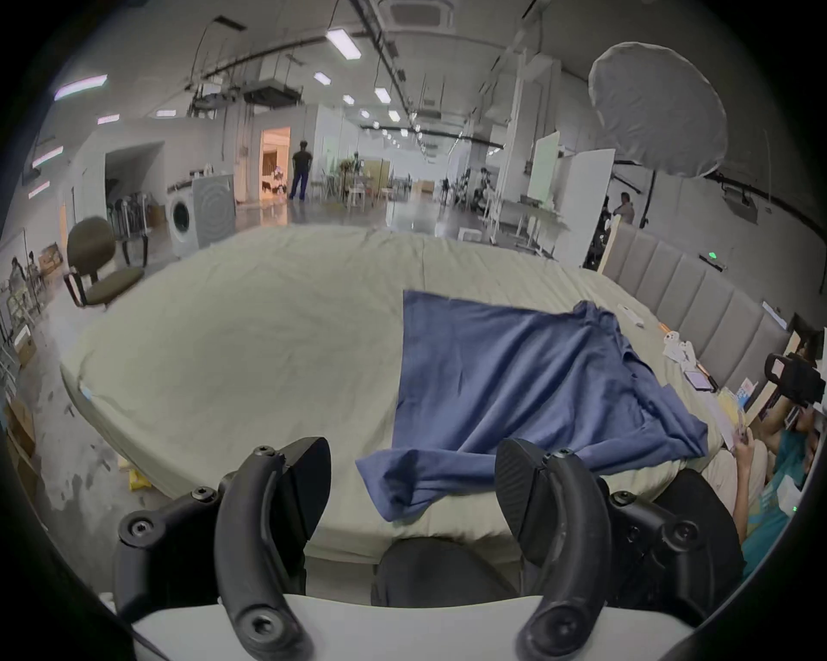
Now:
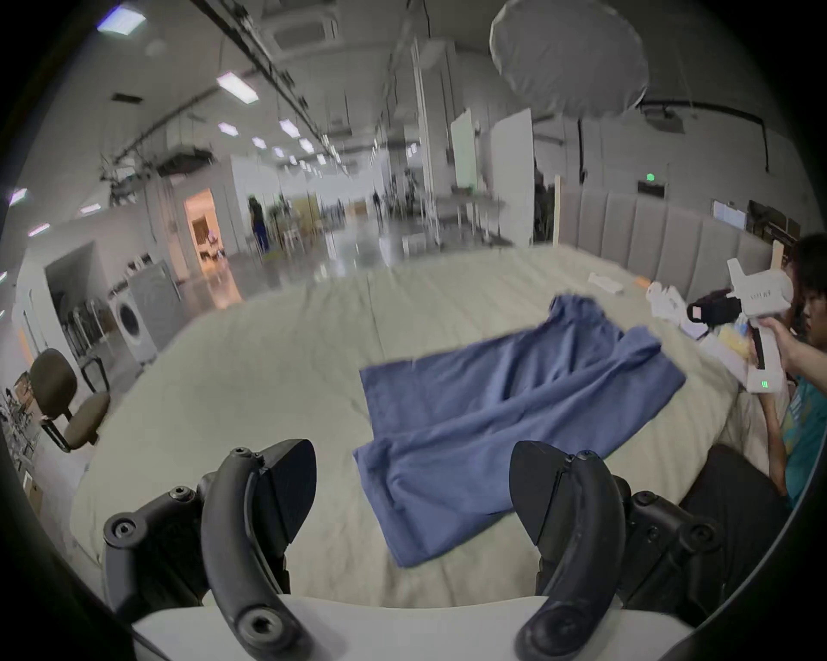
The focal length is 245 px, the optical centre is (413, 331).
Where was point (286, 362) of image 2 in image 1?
[338, 271]
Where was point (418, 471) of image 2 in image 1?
[432, 364]
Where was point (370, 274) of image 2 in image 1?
[425, 238]
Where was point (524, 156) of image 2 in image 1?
[598, 191]
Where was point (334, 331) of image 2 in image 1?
[386, 263]
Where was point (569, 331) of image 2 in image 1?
[584, 328]
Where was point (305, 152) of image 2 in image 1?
[390, 121]
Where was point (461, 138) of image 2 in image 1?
[544, 155]
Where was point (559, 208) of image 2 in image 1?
[612, 242]
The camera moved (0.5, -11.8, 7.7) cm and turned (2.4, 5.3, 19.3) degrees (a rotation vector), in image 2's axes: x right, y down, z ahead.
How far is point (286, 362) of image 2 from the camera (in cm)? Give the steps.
In image 1: (338, 271)
Lens distortion: too large to triangulate
Estimated depth ≈ 50.6 cm
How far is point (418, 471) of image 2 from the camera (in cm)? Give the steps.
In image 1: (432, 364)
Lens distortion: too large to triangulate
Estimated depth ≈ 27.4 cm
